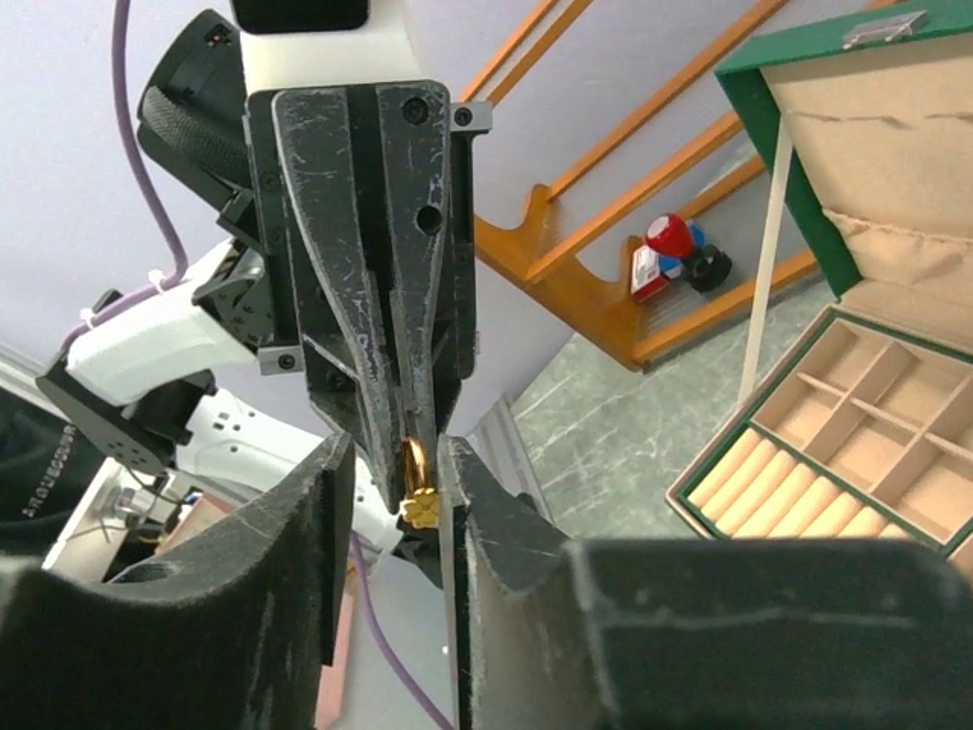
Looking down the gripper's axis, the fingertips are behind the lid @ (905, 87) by 19 centimeters.
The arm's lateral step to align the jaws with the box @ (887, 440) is 26 centimeters to the right.
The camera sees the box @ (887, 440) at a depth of 36 centimeters.
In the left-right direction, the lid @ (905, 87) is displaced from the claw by 21 centimeters to the right.
